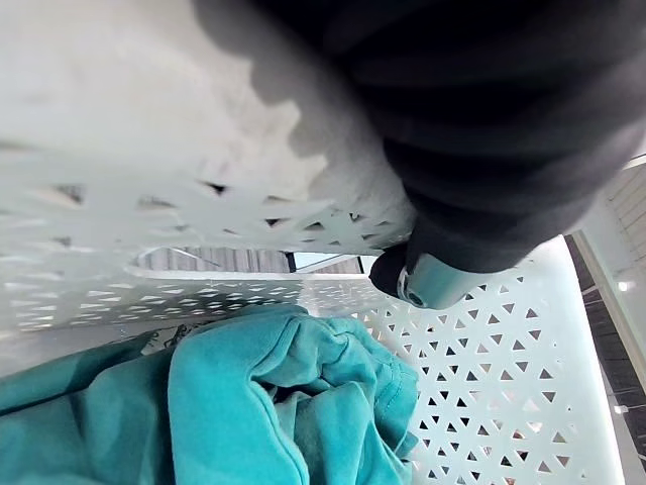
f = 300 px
How far from the camera would you say point (394, 216) is?
A) 0.9 inches
B) 6.4 inches
C) 1.7 inches
D) 3.3 inches
D
Of point (24, 164) and point (519, 366), which lies nearer to the camera?
A) point (24, 164)
B) point (519, 366)
A
Tell me how much more distant point (525, 452) is than point (21, 442).
A) 3.3 inches
B) 6.6 inches
A
Between point (525, 452) and point (395, 201), how far is it?
A) 11.7 inches
B) 7.0 inches
B
